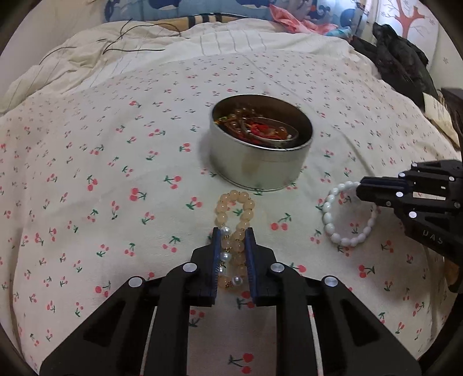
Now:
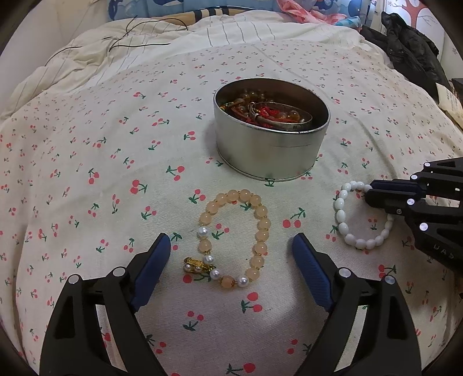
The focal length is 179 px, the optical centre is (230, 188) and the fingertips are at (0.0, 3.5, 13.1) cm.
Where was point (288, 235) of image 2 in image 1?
[276, 237]
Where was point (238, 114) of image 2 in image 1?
[231, 130]
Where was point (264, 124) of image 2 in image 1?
[255, 140]
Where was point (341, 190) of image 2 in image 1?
[327, 196]
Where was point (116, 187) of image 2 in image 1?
[114, 194]
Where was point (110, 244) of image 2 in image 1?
[111, 249]
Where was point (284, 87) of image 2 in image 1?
[273, 103]
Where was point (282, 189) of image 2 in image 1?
[270, 198]
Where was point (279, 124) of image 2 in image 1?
[268, 140]
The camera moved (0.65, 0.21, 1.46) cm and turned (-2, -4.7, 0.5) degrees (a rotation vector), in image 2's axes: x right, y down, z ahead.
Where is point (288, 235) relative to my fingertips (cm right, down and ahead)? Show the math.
In image 1: (276, 237)
Lens distortion: small
Corrected for the turn = (276, 237) rotated by (2, 4.7, -0.5) degrees = (292, 231)
Shift in x = 292 - 288 = 4 px, too small to triangulate
Depth by eye ≈ 11.2 cm
Right of the camera ≈ 3.9 cm
Down from the camera ≈ 3.1 cm
From the fingertips = (right, down, depth) - fingertips = (3.9, 3.1, 11.2) - (0.0, 3.5, 13.1) = (3.9, -0.4, -1.9) cm
Between the fingers? maybe
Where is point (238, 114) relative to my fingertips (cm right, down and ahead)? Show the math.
In image 1: (231, 130)
Lens distortion: small
Corrected for the turn = (231, 130) rotated by (2, 4.7, -0.5) degrees = (245, 123)
Shift in y = 123 - 114 = 9 px, too small to triangulate
Depth by eye ≈ 13.5 cm
Right of the camera ≈ 0.7 cm
Down from the camera ≈ -5.9 cm
From the fingertips = (right, down, depth) - fingertips = (0.7, -5.9, 13.5) - (0.0, 3.5, 13.1) = (0.7, -9.4, 0.4) cm
Between the fingers? no
